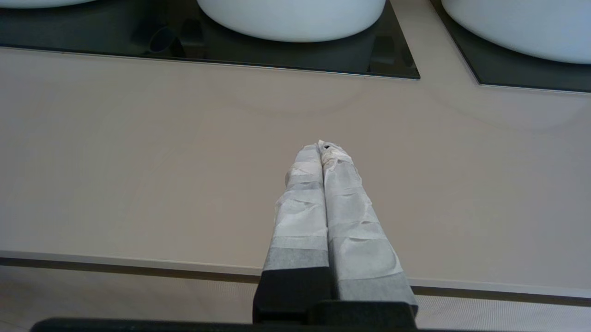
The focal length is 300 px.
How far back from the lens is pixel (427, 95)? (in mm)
About 374 millimeters.
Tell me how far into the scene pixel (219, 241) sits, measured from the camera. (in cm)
About 23.7 centimeters.
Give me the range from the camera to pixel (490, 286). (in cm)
About 22.8 centimeters.
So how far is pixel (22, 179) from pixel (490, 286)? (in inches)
About 16.0 inches.
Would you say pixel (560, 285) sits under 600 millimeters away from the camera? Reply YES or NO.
YES.
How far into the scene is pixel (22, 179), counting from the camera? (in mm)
About 265 millimeters.
